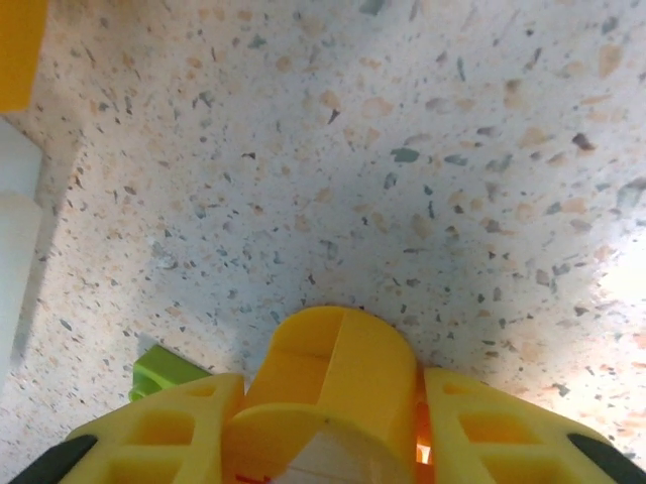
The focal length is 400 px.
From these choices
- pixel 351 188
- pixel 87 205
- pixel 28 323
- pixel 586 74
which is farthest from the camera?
pixel 28 323

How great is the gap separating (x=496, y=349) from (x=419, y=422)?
0.030 meters

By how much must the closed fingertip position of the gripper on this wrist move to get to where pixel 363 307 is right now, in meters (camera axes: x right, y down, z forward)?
(0.008, -0.020, 0.001)

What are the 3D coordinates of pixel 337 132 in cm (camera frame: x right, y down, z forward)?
(0.3, -2.3, 7.9)

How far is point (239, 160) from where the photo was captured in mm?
89

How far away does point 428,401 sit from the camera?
0.076m

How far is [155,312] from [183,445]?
60mm

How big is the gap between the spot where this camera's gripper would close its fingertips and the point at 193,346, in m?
0.051

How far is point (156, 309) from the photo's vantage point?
121mm

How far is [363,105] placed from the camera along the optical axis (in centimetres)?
7.5

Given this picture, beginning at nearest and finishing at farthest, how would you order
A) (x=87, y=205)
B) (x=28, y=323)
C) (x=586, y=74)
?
(x=586, y=74)
(x=87, y=205)
(x=28, y=323)

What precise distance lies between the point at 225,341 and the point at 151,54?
3.01 inches

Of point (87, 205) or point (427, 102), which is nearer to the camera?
point (427, 102)

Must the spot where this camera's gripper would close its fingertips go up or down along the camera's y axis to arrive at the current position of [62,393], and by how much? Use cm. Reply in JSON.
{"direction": "down", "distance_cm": 2.8}

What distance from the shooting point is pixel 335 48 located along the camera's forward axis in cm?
7.3

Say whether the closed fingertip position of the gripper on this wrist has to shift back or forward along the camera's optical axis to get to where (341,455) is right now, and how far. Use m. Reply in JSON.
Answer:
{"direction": "back", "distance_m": 0.022}

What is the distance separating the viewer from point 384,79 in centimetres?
7.2

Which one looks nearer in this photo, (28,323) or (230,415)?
(230,415)

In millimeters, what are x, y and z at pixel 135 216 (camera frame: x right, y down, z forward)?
(-52, -8, 108)

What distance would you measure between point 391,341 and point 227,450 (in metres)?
0.042

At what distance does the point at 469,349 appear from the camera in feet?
0.289

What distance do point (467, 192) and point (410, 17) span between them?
0.032 m

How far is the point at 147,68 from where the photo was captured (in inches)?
3.46

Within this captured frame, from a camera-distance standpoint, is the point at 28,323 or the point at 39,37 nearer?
the point at 39,37

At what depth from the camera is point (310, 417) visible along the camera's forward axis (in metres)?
0.069

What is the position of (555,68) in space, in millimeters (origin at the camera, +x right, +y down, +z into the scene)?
(37, -28, 62)

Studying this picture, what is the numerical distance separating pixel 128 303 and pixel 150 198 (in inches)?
1.60
